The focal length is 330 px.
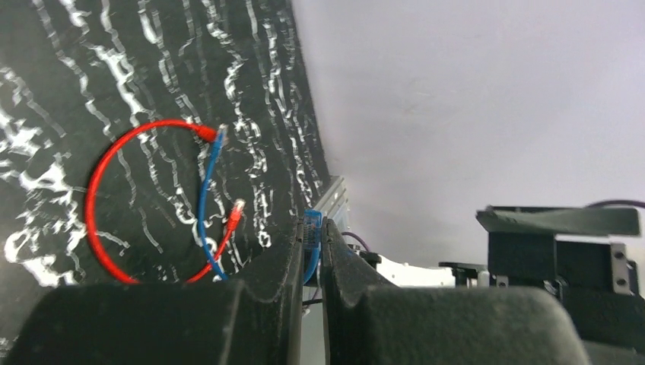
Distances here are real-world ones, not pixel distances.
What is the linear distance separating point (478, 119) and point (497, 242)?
0.391 m

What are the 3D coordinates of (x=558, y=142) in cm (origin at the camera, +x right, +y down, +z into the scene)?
(42.3, -7.5, 56.8)

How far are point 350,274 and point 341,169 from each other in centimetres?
69.7

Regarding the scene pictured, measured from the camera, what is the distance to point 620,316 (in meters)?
0.236

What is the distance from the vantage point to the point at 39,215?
0.243 m

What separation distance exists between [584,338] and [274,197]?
1.349 ft

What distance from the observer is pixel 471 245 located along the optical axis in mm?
727

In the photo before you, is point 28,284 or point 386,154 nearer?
point 28,284

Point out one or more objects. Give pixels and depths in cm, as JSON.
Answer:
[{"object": "blue plug", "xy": [312, 232], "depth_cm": 12.9}]

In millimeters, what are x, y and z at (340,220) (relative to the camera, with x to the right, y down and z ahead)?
(56, 84, 785)

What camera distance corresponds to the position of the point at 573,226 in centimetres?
24.2

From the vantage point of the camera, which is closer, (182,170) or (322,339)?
(182,170)

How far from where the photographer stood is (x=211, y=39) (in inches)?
16.22

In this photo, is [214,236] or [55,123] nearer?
[55,123]

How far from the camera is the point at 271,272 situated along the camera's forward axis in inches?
3.31

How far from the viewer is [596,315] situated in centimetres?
24.2

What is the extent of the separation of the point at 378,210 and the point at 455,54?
0.374 metres

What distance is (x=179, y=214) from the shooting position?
360 mm
